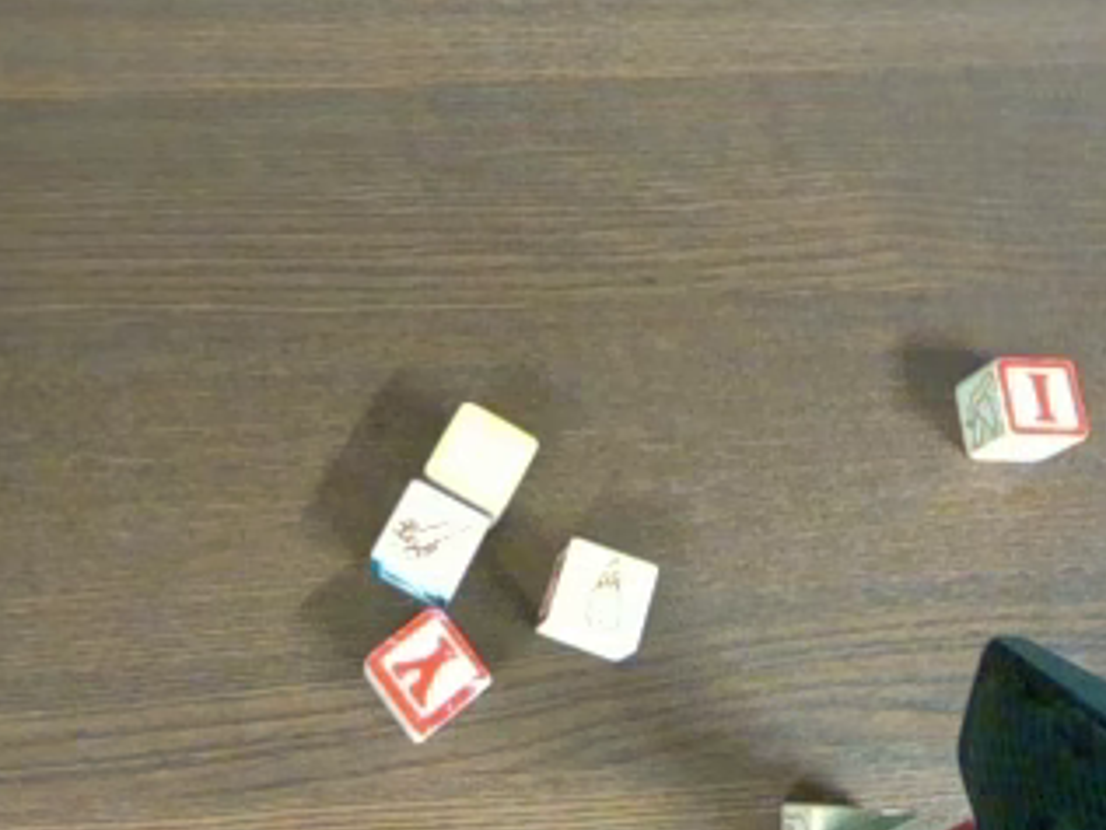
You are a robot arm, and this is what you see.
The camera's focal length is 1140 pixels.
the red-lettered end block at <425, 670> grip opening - 3.3 cm
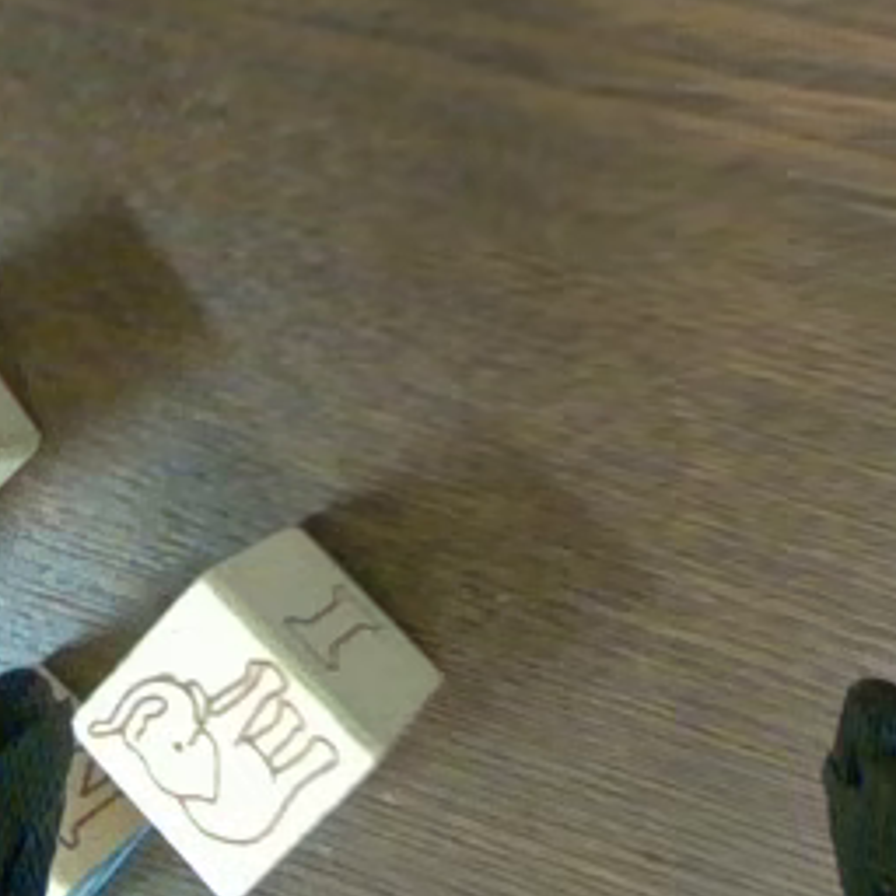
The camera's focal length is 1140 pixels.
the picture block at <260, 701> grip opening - 3.8 cm
